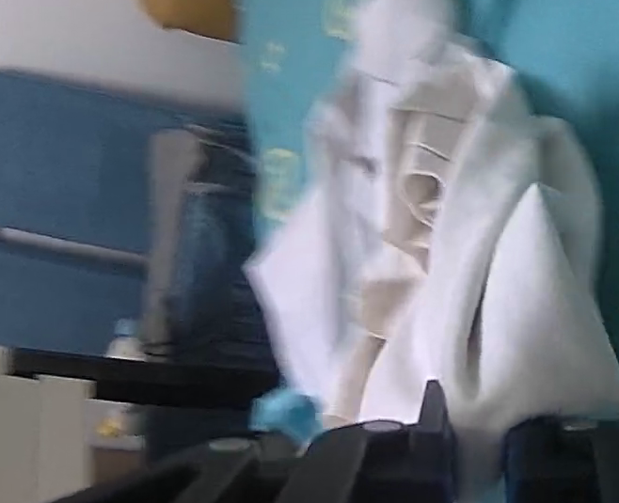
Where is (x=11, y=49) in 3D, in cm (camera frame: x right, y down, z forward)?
(-64.2, -40.5, 132.7)

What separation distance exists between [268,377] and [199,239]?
25.3cm

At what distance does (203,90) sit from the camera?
145.8 cm

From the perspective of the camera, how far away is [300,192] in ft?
2.126

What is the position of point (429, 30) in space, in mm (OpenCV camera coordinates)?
(64, -123, 371)

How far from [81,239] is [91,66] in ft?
1.272

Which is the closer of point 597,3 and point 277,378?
point 597,3

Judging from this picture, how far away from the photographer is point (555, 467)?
0.286 feet

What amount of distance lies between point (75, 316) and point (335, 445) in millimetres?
1658

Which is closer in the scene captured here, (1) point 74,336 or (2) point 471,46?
(2) point 471,46

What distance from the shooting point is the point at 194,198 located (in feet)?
3.719

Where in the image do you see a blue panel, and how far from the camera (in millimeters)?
(53, 201), 1489 millimeters

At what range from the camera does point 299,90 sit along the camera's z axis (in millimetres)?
703

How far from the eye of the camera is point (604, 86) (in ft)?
0.867

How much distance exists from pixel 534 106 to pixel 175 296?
959 mm

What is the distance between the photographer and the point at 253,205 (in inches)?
45.79

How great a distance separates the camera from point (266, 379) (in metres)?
1.052

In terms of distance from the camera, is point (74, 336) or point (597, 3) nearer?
point (597, 3)
